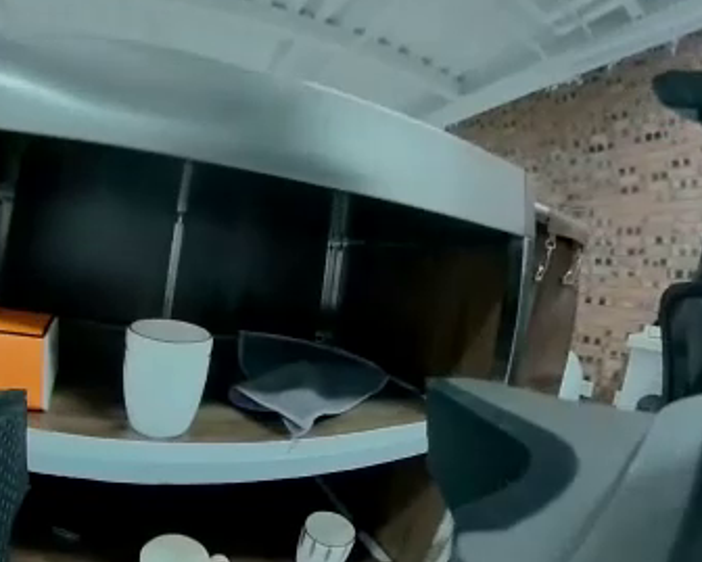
Tell me the distance from the camera to the grey folded cloth seen at x=308, y=381. Give it in mm.
Answer:
400 millimetres
In this image, is pixel x=111, y=347 over 300 millimetres away from the camera?
Answer:
yes
Tell me the distance from the camera to the tall white cup seen at x=168, y=375. Give it in mm.
Answer:
221 millimetres
Work out whether pixel x=180, y=479 or pixel x=278, y=291 is the more distant one.
Answer:
pixel x=278, y=291
